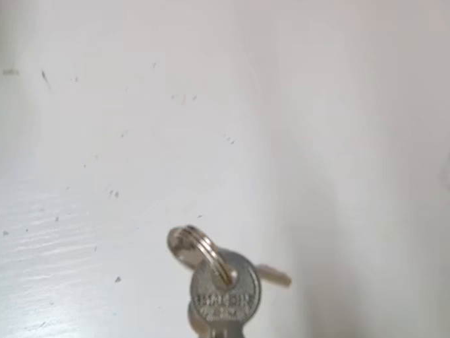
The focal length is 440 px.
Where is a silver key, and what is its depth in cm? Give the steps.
Pixel: (223, 304)
Endpoints: (190, 299), (260, 299)
Size in pixels = 260 - 190 = 70 px
Physical size ~ 1.6 cm
Distance = focal length * physical size / size in pixels = 440 * 1.6 / 70 = 10.1 cm
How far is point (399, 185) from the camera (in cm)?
22.0
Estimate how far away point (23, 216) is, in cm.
21.5
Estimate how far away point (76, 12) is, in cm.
26.3
